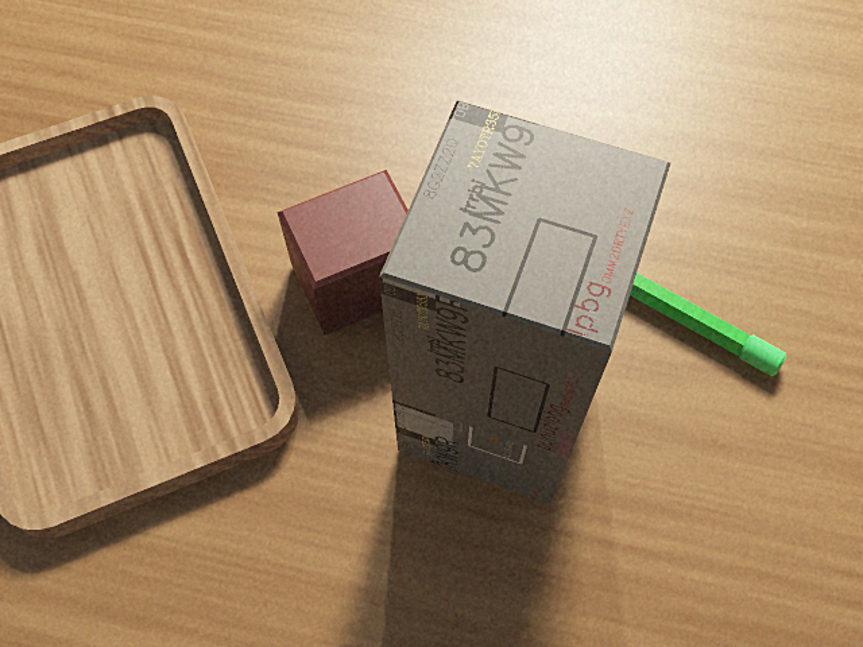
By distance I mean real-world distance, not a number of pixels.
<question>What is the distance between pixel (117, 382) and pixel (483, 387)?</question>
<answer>13.4 cm</answer>
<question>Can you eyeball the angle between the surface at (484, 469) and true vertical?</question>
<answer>0 deg</answer>
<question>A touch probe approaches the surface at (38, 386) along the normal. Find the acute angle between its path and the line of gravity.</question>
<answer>0 deg</answer>
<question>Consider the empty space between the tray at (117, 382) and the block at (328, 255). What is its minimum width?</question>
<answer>1.4 cm</answer>
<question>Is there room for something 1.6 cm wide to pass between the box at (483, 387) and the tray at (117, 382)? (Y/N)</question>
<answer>Y</answer>
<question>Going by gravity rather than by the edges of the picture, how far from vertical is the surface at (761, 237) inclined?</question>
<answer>90 deg</answer>
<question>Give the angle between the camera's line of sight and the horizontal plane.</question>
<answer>65 deg</answer>
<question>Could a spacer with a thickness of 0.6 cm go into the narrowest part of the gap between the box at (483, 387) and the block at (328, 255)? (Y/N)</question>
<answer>Y</answer>
